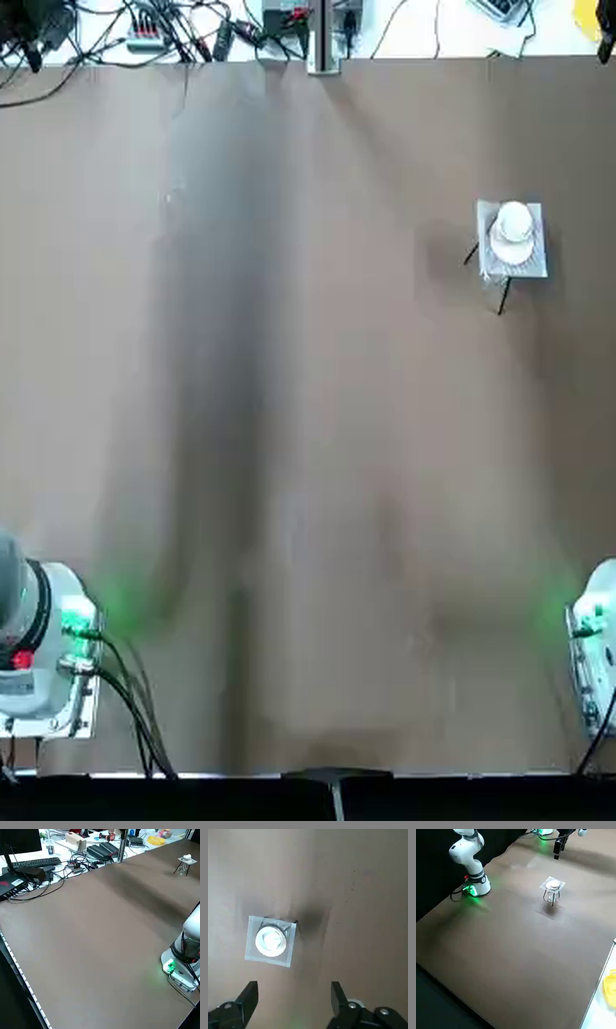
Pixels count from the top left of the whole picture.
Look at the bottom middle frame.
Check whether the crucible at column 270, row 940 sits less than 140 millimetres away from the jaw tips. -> nope
